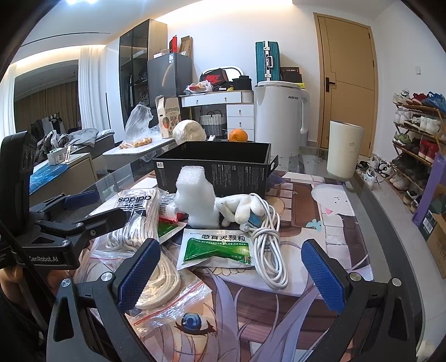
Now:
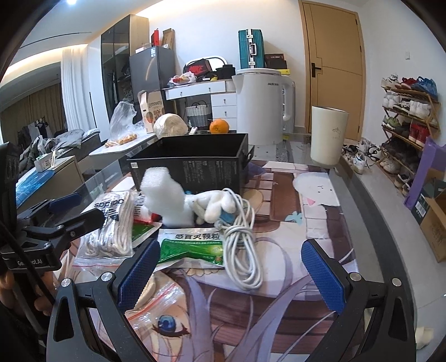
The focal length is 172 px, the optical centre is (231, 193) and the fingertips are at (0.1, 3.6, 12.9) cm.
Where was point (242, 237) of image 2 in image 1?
[269, 239]
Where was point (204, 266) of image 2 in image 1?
[231, 265]
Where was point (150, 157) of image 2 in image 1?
[177, 158]
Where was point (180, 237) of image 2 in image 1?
[207, 237]
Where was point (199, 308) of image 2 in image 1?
[225, 306]
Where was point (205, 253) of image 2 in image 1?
[233, 253]
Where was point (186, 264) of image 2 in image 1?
[212, 264]
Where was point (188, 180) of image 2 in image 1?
[215, 183]
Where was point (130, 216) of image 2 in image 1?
[156, 213]
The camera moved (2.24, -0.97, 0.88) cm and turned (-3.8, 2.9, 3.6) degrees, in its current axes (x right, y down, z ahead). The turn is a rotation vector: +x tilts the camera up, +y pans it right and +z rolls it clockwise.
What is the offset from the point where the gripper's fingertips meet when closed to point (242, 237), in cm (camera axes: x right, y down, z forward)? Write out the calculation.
In image 1: (269, 239)
Lens distortion: too large to triangulate
Depth ≈ 17.2 cm
Right of the camera ≈ 1.1 cm
Down from the camera ≈ 4.6 cm
From the fingertips = (right, down, depth) - fingertips = (1.1, 4.6, 17.2) - (0.1, 3.6, 12.9) = (1.0, 1.0, 4.3) cm
Between the fingers? no
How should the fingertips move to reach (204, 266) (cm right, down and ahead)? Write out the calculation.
In image 1: (231, 265)
Lens distortion: too large to triangulate
Depth ≈ 15.3 cm
Right of the camera ≈ -2.6 cm
Down from the camera ≈ 7.0 cm
From the fingertips = (right, down, depth) - fingertips = (-2.6, 7.0, 15.3) - (0.1, 3.6, 12.9) = (-2.7, 3.4, 2.4) cm
Between the fingers? no
